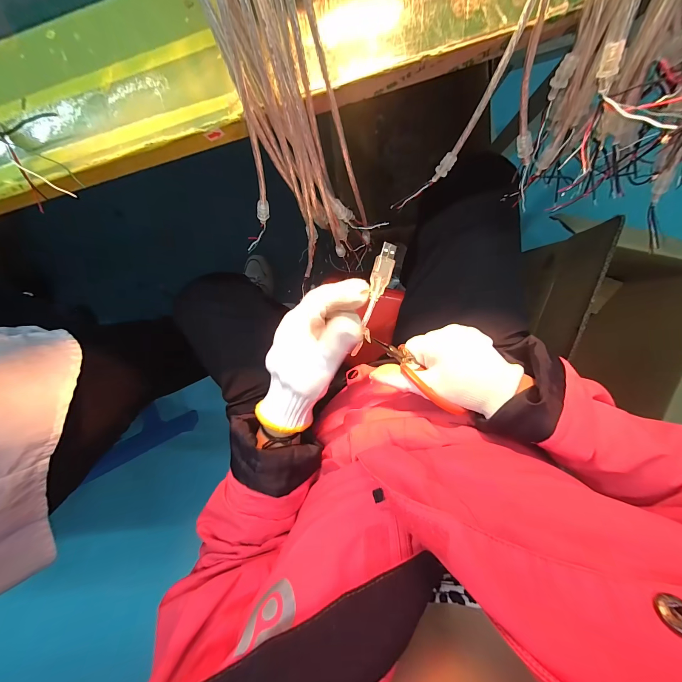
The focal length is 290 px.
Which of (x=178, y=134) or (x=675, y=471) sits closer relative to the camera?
(x=178, y=134)

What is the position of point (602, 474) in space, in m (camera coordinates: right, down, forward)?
(0.218, 0.112, 0.242)

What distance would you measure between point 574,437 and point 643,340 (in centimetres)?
80.1

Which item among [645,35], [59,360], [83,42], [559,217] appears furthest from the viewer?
[559,217]

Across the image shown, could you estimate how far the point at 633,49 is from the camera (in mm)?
168

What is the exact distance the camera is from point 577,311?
500 millimetres

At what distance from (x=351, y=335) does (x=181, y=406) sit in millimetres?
978

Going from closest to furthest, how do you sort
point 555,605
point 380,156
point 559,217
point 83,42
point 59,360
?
point 555,605
point 83,42
point 59,360
point 559,217
point 380,156

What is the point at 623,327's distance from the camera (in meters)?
0.80

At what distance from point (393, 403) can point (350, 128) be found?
0.71m

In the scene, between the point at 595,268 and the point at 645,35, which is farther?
the point at 595,268

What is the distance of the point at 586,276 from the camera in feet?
1.62

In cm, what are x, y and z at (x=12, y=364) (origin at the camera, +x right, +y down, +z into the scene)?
(-29.5, 2.1, 26.0)

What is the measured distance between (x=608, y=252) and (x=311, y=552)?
585mm

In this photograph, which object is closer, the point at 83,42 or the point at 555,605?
the point at 555,605

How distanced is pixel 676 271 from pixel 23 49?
106.9 cm

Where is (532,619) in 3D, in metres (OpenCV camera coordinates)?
(0.070, 0.103, 0.107)

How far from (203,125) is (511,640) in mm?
299

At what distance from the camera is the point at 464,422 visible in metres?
0.28

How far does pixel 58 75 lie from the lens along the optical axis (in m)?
0.19

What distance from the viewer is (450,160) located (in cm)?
22.5

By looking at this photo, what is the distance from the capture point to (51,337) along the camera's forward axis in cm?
30.5

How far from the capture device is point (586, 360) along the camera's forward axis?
91.8cm
